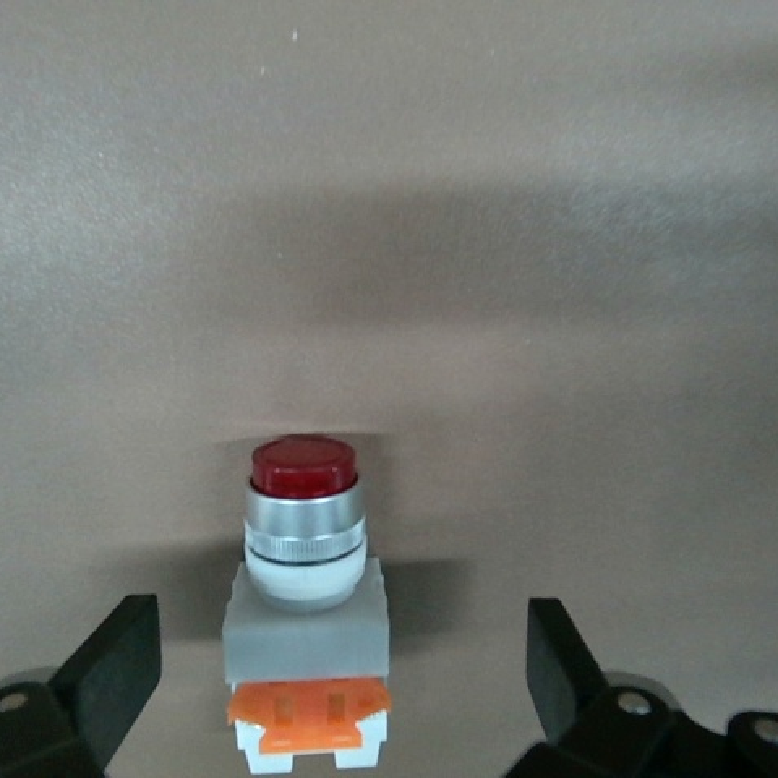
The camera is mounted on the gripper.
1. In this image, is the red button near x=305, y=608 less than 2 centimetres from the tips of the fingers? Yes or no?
no
